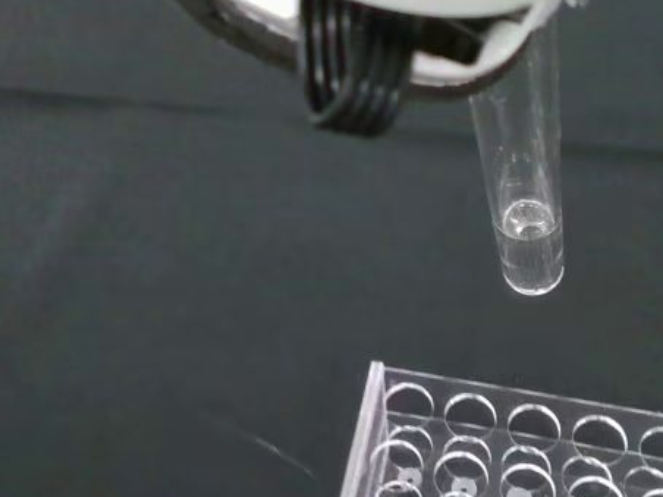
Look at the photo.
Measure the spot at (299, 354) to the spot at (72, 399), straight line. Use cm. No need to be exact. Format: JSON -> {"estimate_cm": 11}
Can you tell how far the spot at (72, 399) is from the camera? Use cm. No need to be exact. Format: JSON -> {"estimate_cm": 44}
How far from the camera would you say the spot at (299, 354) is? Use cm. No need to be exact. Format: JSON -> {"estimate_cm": 44}
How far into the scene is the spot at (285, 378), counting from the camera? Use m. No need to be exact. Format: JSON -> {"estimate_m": 0.43}
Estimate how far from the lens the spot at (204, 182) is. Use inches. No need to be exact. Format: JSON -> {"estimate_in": 20}
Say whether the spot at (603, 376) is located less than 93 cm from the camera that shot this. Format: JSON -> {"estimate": true}
